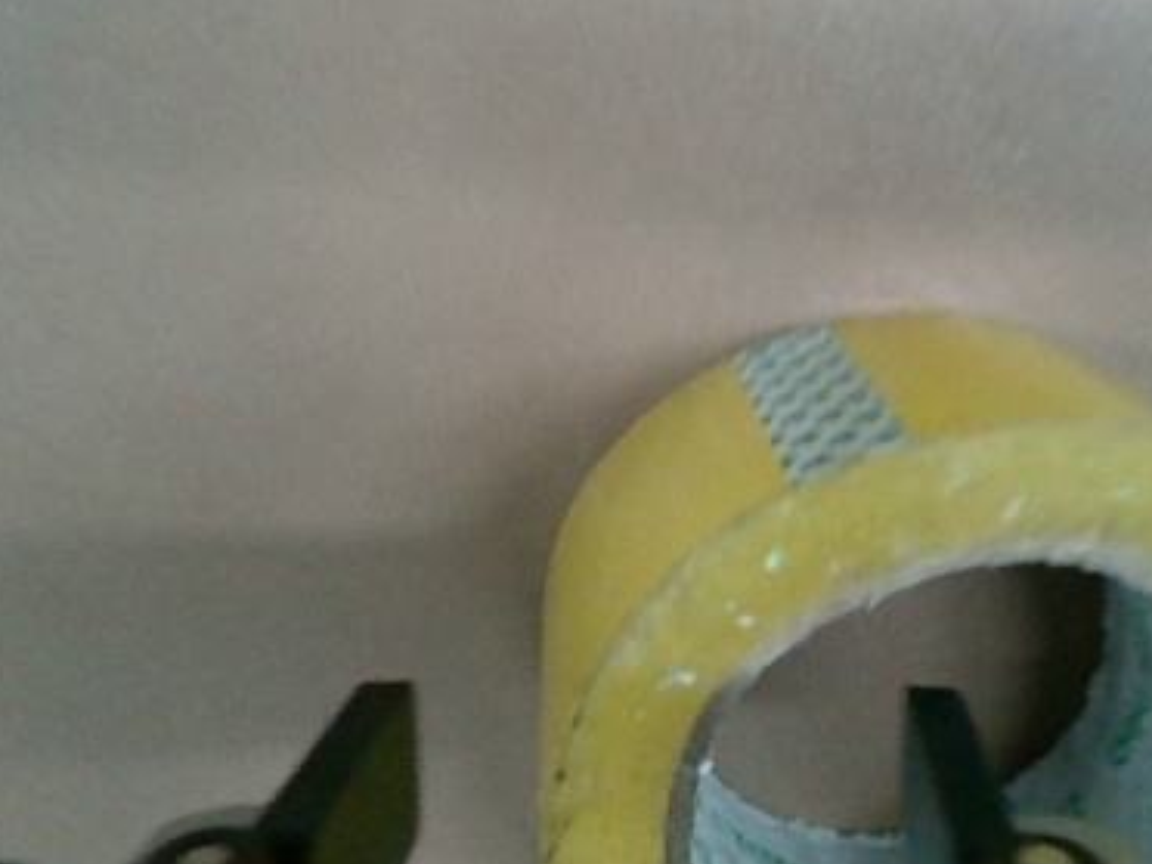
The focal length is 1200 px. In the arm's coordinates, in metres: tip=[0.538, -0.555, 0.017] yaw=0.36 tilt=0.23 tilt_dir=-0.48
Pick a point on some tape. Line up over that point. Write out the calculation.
Tape: at (862, 459)
Going straight down, the gripper lands at: (656, 786)
Offset right in the image ~ 0.021 m
Offset up in the image ~ 0.057 m
Image right, in the arm's axes = (cos(yaw), sin(yaw)) = (cos(0.36), sin(0.36)) = (0.936, 0.352)
Image up, in the arm's axes = (-sin(yaw), cos(yaw)) = (-0.352, 0.936)
Move = offset right * image right + offset up * image up = 0.021 * (0.936, 0.352) + 0.057 * (-0.352, 0.936) = (0.000, 0.061) m
New position = tip + move = (0.538, -0.555) + (0.000, 0.061) = (0.538, -0.494) m
Length of the move = sqrt(0.000**2 + 0.061**2) = 0.061 m
Lined up before the move (within 0.02 m)? 0.061 >= 0.02, so no
